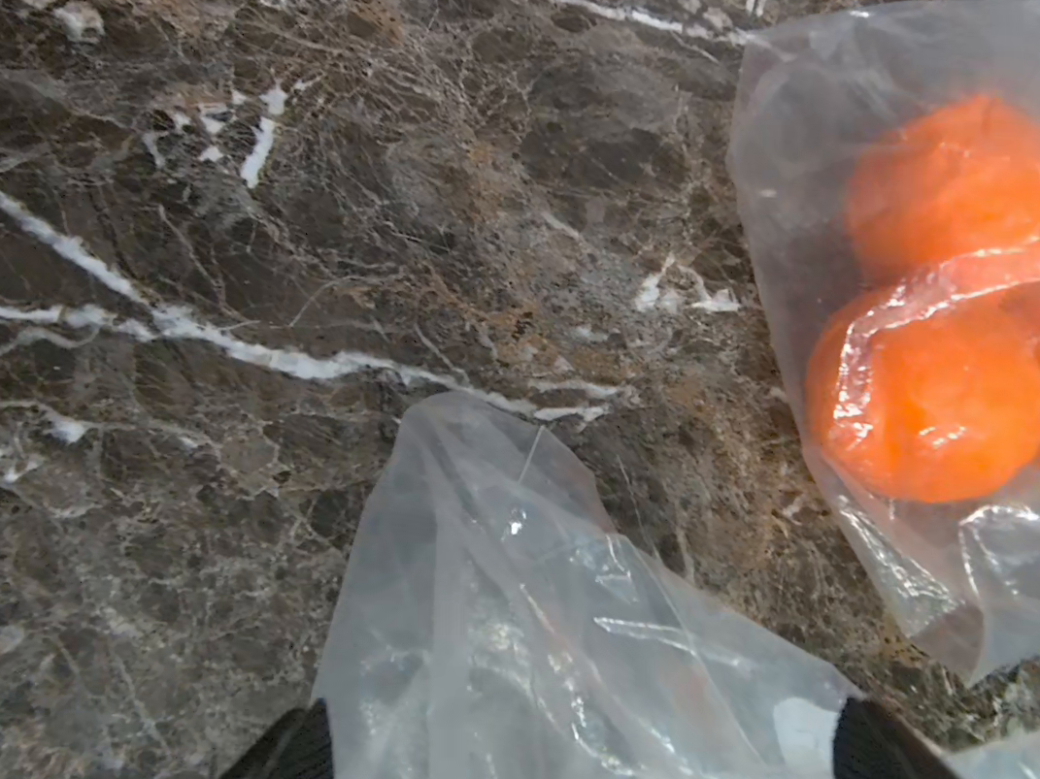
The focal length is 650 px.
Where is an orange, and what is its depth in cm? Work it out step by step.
Location: (930, 405)
Edges: (919, 501), (935, 314)
Size in the image = sqrt((935 - 919)^2 + (501 - 314)^2) = 188 px
True size ≈ 5.7 cm
Distance = focal length * true size / size in the image = 650 * 5.7 / 188 = 19.7 cm
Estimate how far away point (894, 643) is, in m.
0.238
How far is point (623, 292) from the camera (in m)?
0.250
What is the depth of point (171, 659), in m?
0.182
